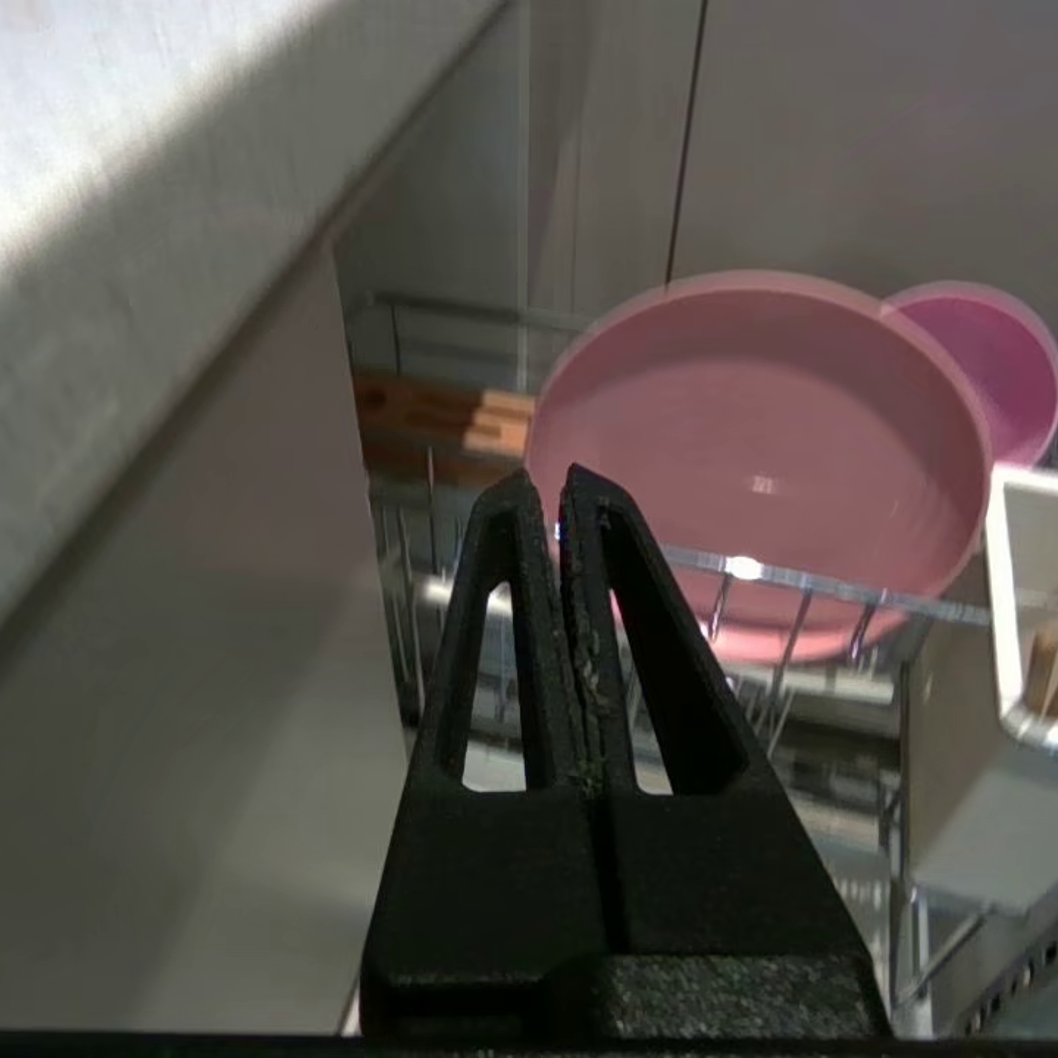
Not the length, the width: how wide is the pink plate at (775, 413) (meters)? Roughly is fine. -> 0.20
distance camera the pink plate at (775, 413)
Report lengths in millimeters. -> 461
